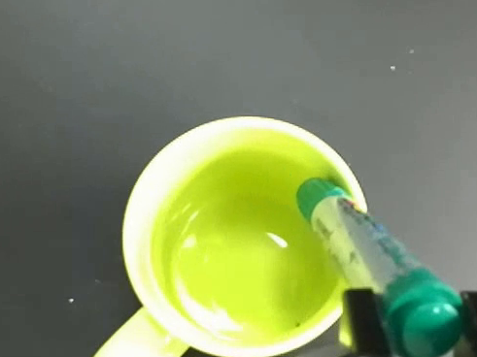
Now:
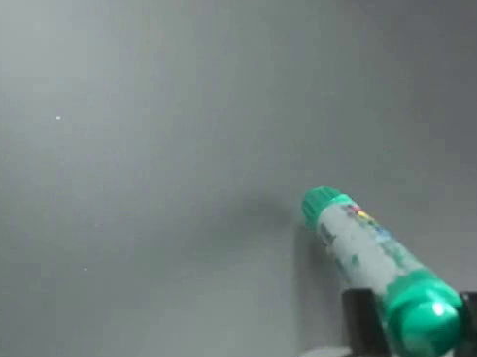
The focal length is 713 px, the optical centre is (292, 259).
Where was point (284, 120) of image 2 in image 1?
out of view
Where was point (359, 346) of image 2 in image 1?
on the gripper
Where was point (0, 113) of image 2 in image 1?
out of view
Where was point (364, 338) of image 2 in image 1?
on the gripper
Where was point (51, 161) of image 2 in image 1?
out of view
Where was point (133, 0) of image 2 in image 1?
out of view
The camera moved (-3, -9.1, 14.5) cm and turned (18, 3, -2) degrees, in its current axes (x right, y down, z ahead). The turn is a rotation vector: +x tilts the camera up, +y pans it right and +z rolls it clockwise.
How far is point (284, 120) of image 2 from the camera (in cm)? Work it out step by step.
In image 1: out of view, so can't triangulate
Depth by eye ≈ 30.0 cm
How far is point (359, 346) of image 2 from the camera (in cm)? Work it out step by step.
In image 1: it moves with the camera, so can't triangulate
Depth by eye ≈ 14.0 cm
